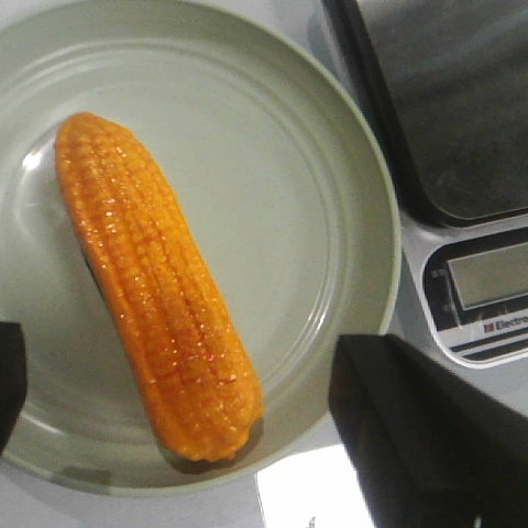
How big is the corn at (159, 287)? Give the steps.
Actual size ~ 13.5 cm
Edges: (91, 114), (226, 458)
Apparent size = sqrt((226 - 91)**2 + (458 - 114)**2) = 370 px
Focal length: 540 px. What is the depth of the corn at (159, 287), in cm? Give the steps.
Distance from the camera = focal length * actual size / apparent size = 540 * 13.5 / 370 = 19.7 cm
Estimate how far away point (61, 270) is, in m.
0.220
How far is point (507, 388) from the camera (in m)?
0.247
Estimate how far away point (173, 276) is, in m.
0.189
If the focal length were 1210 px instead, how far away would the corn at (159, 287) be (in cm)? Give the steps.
Distance from the camera = focal length * actual size / apparent size = 1210 * 13.5 / 370 = 44.1 cm
